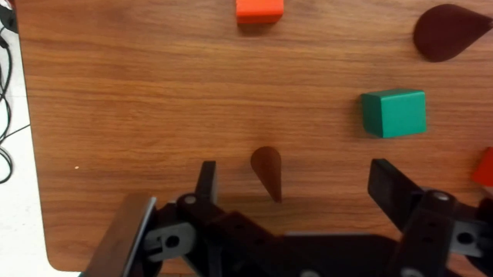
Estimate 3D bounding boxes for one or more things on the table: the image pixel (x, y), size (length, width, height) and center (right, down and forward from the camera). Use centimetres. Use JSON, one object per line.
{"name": "green cube", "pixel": [389, 113], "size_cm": [3.3, 3.1, 3.1], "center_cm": [10.3, -2.0, 20.4]}
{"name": "brown cone", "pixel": [265, 161], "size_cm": [2.1, 1.6, 6.5], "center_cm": [1.4, 2.0, 19.6]}

